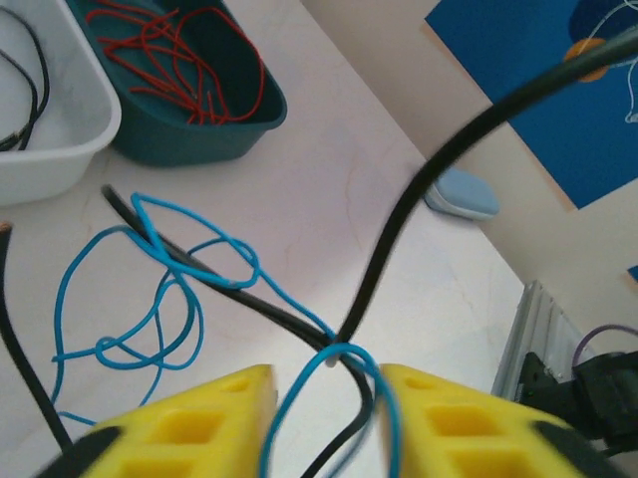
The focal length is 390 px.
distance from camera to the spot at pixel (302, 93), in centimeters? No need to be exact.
~54cm

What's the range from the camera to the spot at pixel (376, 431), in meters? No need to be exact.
~0.32m

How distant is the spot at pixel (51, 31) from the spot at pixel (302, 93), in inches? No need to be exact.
~12in

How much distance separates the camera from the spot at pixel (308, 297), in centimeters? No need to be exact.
~35cm

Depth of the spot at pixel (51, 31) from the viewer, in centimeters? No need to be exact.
~27cm

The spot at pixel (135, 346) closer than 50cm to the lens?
Yes

